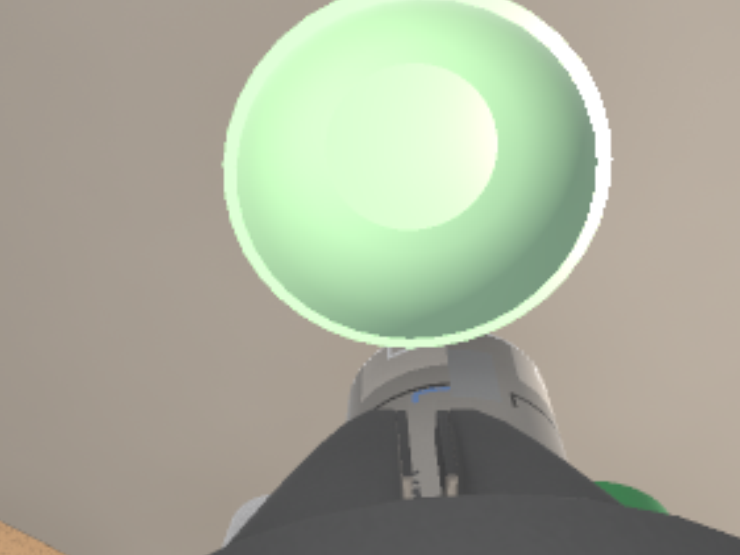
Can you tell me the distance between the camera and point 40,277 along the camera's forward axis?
8.03 inches

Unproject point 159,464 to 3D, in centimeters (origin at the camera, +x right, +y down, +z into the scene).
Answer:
(-8.0, 7.1, 24.4)

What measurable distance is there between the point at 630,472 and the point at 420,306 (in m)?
0.118

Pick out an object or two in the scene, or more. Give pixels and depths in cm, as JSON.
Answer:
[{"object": "bowl", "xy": [417, 164], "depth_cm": 17.9}]

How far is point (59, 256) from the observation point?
0.656ft

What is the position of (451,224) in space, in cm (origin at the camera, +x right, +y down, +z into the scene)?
(2.2, -1.4, 18.6)

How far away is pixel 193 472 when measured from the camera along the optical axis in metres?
0.245

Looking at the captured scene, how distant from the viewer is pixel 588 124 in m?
0.147

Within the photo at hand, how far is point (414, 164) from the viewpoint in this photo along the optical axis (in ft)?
0.586

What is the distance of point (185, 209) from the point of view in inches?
7.53

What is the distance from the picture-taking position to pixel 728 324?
0.677 feet

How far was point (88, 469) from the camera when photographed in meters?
0.246
